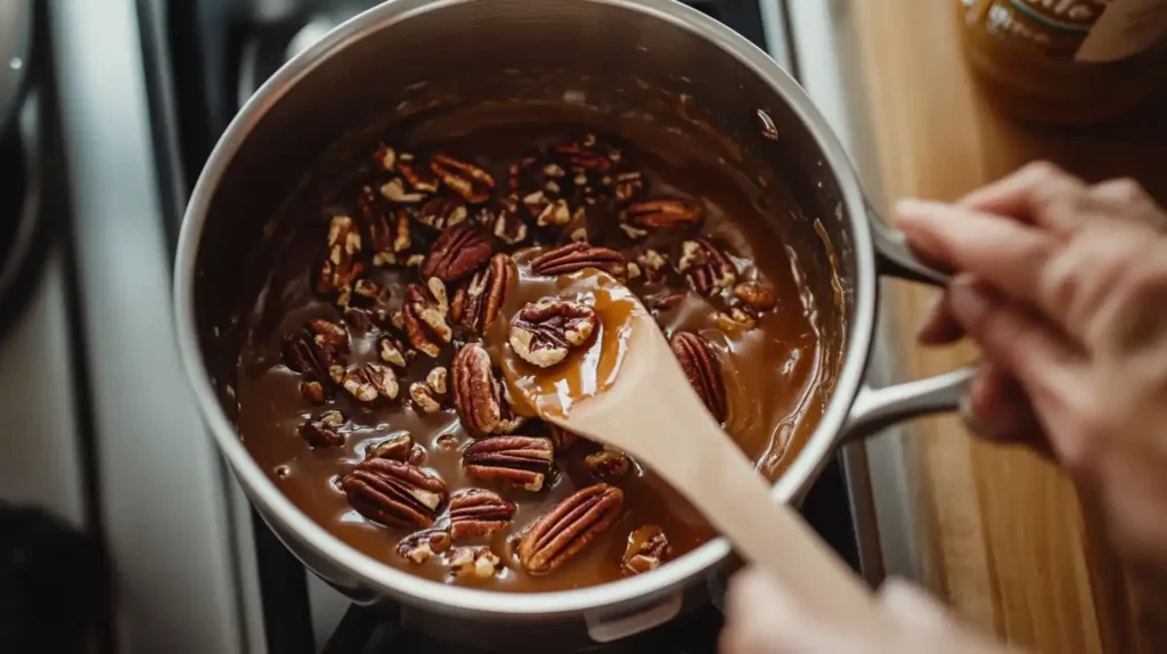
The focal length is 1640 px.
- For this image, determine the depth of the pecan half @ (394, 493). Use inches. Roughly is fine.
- 21 in
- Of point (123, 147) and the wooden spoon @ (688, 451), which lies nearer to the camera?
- the wooden spoon @ (688, 451)
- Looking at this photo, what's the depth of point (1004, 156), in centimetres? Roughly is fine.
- 57 cm
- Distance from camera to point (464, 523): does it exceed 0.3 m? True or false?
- true
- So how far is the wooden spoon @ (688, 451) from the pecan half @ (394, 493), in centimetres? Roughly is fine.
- 10 cm
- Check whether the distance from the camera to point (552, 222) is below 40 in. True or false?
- true
